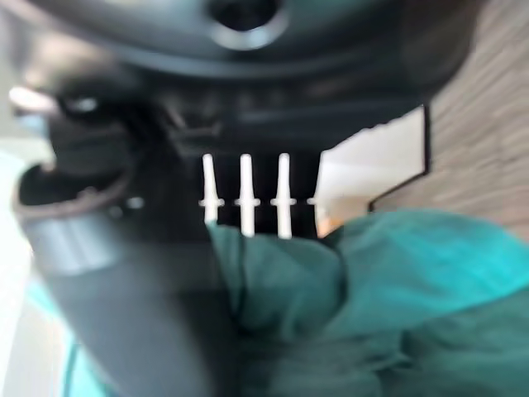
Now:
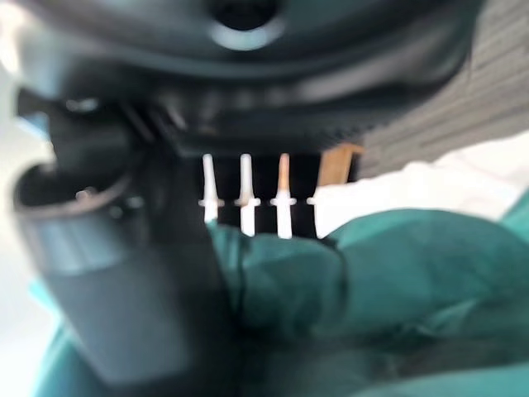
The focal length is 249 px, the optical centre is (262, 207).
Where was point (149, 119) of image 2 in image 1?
on the gripper
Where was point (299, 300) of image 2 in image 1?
moved
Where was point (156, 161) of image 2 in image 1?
on the gripper
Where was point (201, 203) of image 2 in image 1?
on the gripper
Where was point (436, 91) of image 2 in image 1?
on the gripper
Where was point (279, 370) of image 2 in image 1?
moved
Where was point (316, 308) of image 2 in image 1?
moved
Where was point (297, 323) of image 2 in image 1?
moved
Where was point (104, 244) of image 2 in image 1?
moved
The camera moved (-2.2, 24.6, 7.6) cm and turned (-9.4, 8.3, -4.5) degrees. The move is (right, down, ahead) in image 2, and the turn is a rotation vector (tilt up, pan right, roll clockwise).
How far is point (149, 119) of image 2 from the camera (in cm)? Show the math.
Same point in image 1: it moves with the camera, so can't triangulate
Depth by eye: about 6.7 cm
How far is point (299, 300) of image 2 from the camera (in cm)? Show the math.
Same point in image 1: it moved, so can't triangulate
Depth by eye: about 8.7 cm
